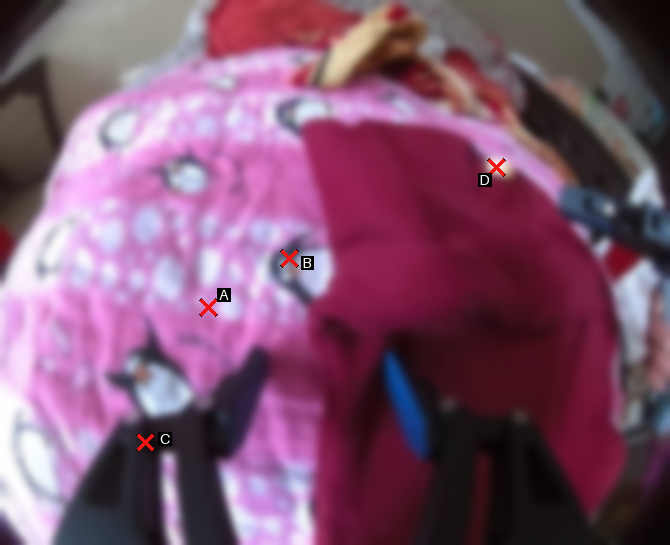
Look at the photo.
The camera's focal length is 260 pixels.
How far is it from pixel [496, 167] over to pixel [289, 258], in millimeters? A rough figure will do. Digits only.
234
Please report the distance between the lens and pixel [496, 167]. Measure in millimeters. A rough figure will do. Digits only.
202
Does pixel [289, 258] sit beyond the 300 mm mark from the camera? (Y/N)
N
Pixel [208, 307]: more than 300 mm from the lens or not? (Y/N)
N
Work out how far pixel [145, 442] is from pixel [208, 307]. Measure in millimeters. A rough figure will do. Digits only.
78
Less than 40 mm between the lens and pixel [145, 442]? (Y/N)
N
